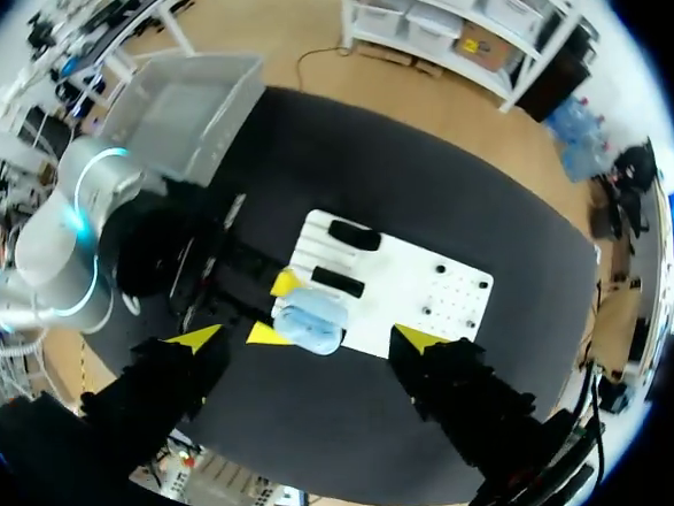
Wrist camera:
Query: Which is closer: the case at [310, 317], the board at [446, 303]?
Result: the case
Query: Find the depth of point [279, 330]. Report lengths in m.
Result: 0.165 m
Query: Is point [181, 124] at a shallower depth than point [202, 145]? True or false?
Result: false
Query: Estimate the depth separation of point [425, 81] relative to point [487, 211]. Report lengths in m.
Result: 0.836 m
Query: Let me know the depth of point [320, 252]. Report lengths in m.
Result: 0.322 m
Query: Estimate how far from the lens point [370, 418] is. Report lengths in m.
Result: 0.302 m
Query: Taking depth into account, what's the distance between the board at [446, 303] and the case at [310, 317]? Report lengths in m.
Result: 0.229 m
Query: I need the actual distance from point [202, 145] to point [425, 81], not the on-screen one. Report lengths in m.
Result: 1.488 m
